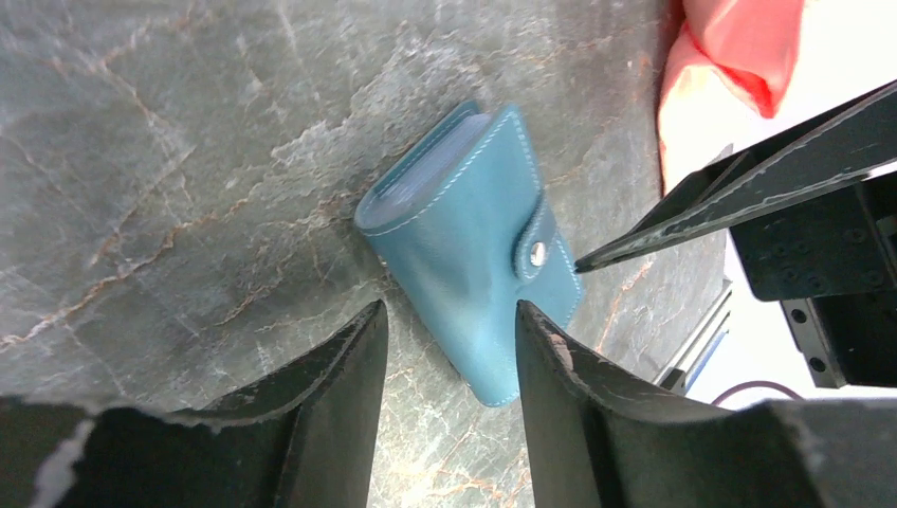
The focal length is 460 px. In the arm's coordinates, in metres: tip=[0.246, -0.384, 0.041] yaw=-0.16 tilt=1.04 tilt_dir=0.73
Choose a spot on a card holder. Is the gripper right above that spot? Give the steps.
Card holder: at (456, 222)
Where the gripper would land: (431, 308)
Gap right in the picture ≈ 0.002 m
Gap up in the picture ≈ 0.029 m
Picture right, in the arm's axes = (cos(yaw), sin(yaw)) = (cos(-0.16), sin(-0.16)) = (0.987, -0.159)
Picture up, in the arm's axes = (-sin(yaw), cos(yaw)) = (0.159, 0.987)
Move = gap right * picture right + gap up * picture up = 0.002 * (0.987, -0.159) + 0.029 * (0.159, 0.987) = (0.007, 0.028) m
Goal = tip + move = (0.246, -0.384) + (0.007, 0.028) = (0.253, -0.356) m
Distance to move = sqrt(0.007^2 + 0.028^2) = 0.029 m
Lined up (within 0.02 m)? 0.029 >= 0.02, so no
